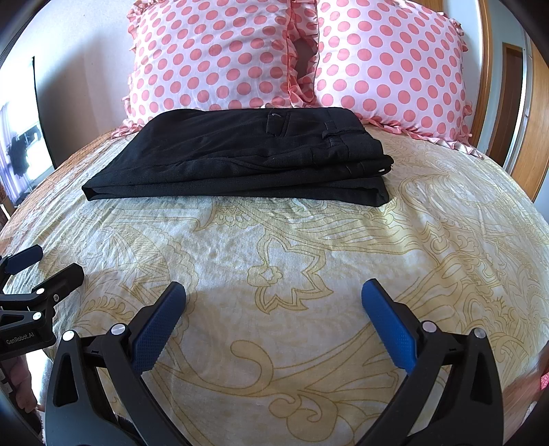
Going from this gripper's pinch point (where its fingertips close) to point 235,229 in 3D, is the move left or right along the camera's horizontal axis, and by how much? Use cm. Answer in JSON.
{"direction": "left", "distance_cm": 2.9}

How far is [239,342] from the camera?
8.9 cm

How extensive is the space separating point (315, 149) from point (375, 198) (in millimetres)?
66

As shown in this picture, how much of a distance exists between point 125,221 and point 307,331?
171 millimetres

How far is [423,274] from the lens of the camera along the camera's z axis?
10.8 centimetres

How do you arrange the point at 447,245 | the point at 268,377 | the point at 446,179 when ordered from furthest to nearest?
1. the point at 446,179
2. the point at 447,245
3. the point at 268,377

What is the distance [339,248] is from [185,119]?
312 millimetres

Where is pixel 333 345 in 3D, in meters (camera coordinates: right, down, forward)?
(0.028, 0.059, 0.087)

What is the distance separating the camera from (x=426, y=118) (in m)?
0.31

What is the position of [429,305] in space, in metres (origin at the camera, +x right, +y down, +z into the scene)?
(0.091, 0.048, 0.092)

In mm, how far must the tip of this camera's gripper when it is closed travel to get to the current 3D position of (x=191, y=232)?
70

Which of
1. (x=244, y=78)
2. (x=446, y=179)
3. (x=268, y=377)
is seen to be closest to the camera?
(x=268, y=377)

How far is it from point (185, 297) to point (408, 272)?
13.5 cm

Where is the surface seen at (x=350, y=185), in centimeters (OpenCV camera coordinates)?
(6.2, -3.1, 16.3)

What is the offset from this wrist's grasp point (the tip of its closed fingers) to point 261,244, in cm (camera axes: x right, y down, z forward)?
(-1.0, -2.2, 0.8)

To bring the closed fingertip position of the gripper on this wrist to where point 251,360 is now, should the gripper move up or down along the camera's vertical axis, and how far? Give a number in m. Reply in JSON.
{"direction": "down", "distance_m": 0.027}

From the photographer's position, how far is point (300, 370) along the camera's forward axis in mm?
78

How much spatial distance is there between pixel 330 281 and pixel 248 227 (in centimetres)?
6.7

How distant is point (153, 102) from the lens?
0.37m

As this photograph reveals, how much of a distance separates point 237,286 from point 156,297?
50mm

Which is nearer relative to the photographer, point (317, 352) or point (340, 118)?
point (317, 352)

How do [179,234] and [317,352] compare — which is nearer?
[317,352]

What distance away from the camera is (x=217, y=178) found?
16.5 cm

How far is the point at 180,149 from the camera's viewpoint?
20.5 centimetres

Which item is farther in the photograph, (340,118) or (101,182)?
(340,118)

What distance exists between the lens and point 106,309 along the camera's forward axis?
9.3 centimetres

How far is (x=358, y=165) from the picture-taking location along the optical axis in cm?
16.3
